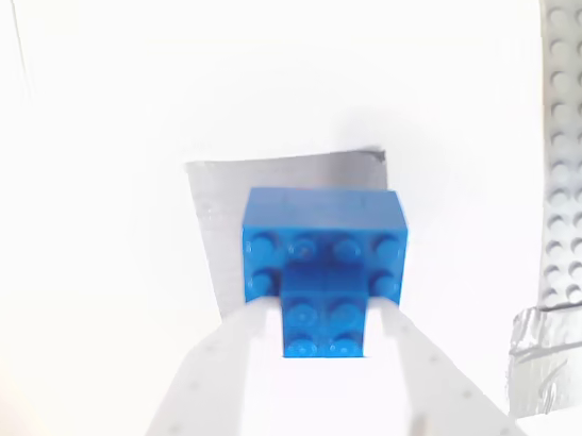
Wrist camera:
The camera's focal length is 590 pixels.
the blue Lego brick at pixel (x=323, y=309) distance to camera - 11 centimeters
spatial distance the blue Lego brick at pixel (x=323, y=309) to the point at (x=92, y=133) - 8 centimeters
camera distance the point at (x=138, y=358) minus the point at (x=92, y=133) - 4 centimeters
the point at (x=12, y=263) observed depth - 17 centimeters
